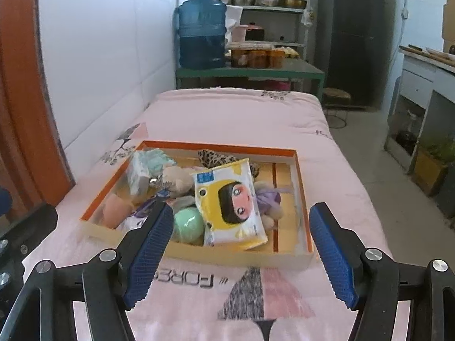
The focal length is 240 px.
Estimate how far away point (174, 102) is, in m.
0.75
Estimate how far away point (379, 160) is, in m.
1.47
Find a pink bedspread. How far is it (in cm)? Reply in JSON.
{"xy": [207, 324], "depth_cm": 19.3}
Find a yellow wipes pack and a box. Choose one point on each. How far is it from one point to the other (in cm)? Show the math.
Yellow wipes pack: at (224, 189), depth ~ 29.1 cm
Box: at (281, 165), depth ~ 44.4 cm
Difference across the image ~ 9.4 cm
Depth difference = 44.4 - 29.1 = 15.3 cm
Straight-line distance = sqrt(difference across the image**2 + depth difference**2) = sqrt(9.4**2 + 15.3**2) = 18.0 cm
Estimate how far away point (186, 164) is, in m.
0.44
